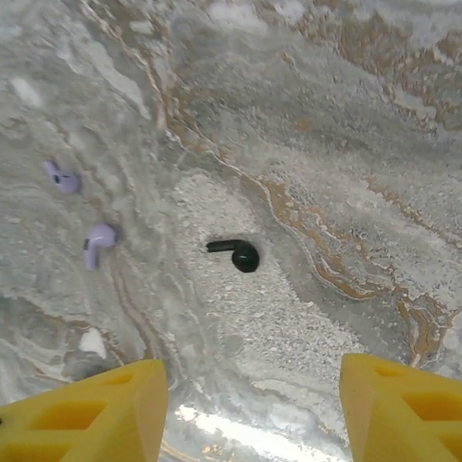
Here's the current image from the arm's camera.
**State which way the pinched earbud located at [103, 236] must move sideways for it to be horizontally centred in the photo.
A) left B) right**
B) right

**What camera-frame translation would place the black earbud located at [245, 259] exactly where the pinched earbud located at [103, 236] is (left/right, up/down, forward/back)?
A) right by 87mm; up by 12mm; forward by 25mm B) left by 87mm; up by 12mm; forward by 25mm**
B) left by 87mm; up by 12mm; forward by 25mm

